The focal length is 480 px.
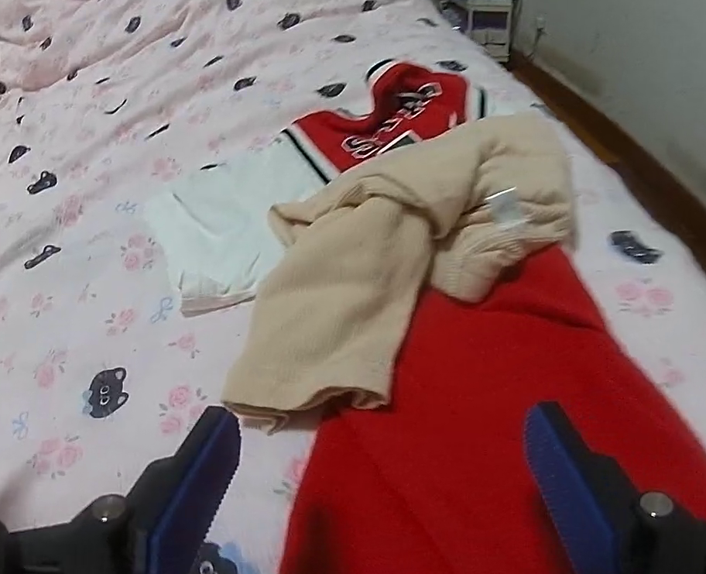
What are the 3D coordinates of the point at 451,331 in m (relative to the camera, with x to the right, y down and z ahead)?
(0.044, 0.020, 0.210)

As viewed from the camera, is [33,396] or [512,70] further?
[512,70]

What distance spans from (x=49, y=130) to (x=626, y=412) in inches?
24.57

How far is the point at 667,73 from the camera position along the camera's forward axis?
37.57 inches

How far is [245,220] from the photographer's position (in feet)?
1.00

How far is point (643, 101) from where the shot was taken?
3.562ft

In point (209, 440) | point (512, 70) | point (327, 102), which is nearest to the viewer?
point (209, 440)

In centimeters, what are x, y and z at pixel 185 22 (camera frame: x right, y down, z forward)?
(-26.4, -40.4, 62.0)

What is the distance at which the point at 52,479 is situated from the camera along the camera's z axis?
0.18 metres

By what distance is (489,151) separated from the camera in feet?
0.82

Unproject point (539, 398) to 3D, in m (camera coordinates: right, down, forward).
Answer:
(0.074, 0.045, 0.177)

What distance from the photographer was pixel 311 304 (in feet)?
0.69

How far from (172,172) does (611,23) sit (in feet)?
4.50

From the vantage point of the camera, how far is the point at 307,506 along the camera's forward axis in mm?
168

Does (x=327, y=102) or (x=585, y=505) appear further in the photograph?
(x=327, y=102)

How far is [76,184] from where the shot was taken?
0.38 meters

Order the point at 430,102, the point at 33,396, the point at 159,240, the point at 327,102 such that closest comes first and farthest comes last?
the point at 33,396 < the point at 159,240 < the point at 430,102 < the point at 327,102

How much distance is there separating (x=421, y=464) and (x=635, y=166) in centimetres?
136.8

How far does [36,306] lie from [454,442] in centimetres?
28.2

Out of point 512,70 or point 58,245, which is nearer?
point 58,245

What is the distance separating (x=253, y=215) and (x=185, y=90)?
0.28 metres

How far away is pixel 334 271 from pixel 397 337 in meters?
0.04

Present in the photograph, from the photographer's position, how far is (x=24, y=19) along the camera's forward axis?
0.62 metres
